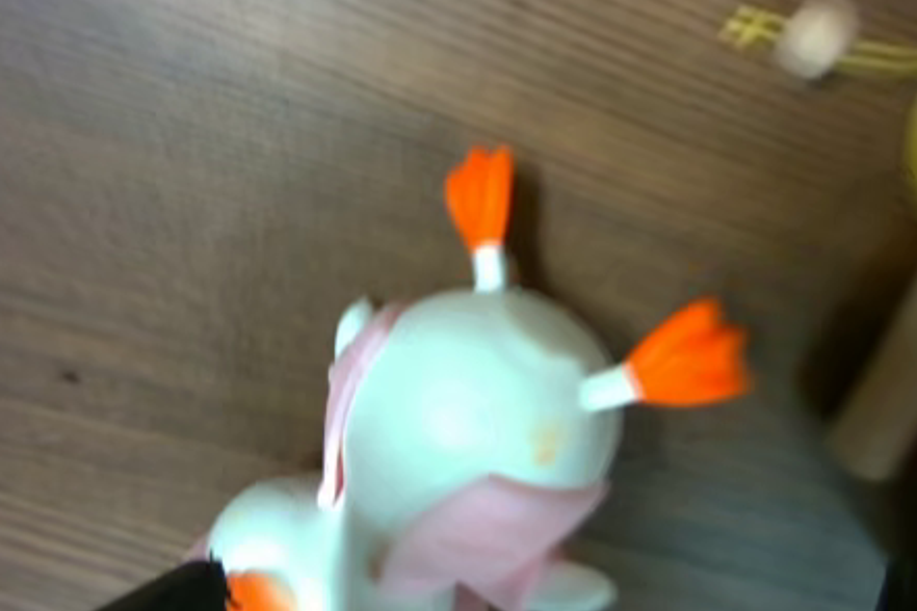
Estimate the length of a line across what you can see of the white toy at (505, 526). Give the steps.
True size ≈ 6.1 cm
Edge pixels: (327, 416), (613, 593)
Size in the image = √((613 − 327)² + (593 − 416)²) = 336 px
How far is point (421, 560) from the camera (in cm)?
11.8
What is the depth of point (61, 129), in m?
0.131
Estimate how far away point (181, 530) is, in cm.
17.3
